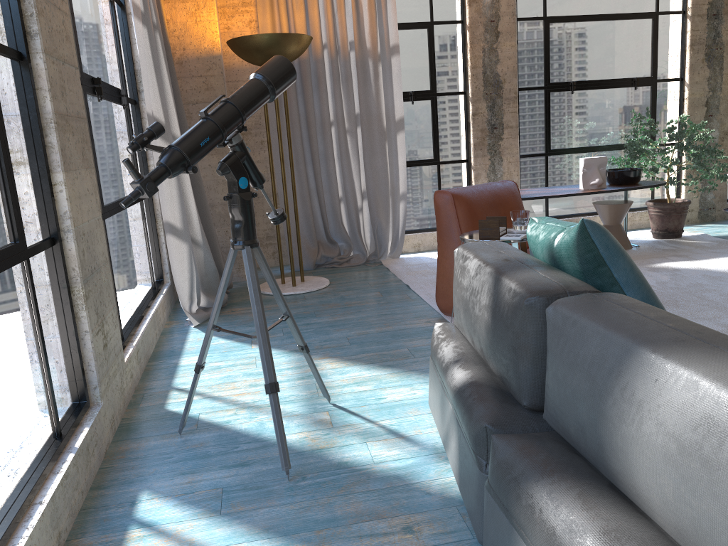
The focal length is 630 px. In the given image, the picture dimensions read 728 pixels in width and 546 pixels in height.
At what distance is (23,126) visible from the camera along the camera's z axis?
2069 millimetres

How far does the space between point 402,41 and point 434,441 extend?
434 cm

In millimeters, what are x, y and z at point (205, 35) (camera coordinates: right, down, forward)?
(-1218, -1824, 4835)

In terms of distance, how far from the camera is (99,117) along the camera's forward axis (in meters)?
3.17

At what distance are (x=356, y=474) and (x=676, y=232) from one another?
4640mm

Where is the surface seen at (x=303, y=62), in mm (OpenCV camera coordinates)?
(-504, -1762, 5289)

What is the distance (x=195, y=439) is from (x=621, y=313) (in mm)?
1715

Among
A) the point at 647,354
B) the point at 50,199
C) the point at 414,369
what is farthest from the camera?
the point at 414,369

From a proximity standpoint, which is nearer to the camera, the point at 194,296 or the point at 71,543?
the point at 71,543

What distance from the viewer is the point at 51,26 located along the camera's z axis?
2.26 meters

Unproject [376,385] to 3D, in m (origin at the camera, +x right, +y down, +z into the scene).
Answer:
(0.06, 0.51, 2.83)

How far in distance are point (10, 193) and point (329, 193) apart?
375 centimetres

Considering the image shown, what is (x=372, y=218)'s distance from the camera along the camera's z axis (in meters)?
5.49

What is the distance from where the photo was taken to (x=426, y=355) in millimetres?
3175

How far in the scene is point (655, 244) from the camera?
5.46 m

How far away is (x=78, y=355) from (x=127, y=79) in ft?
7.92

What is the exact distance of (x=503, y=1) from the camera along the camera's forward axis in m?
5.69

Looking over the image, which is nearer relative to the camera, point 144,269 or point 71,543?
point 71,543

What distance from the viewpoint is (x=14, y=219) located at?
6.22 feet

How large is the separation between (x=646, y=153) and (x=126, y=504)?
514 cm

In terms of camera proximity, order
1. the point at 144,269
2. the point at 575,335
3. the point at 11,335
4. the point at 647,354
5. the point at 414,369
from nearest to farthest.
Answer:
the point at 647,354 → the point at 575,335 → the point at 11,335 → the point at 414,369 → the point at 144,269

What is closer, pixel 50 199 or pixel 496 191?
pixel 50 199

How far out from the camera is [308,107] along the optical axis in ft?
17.6
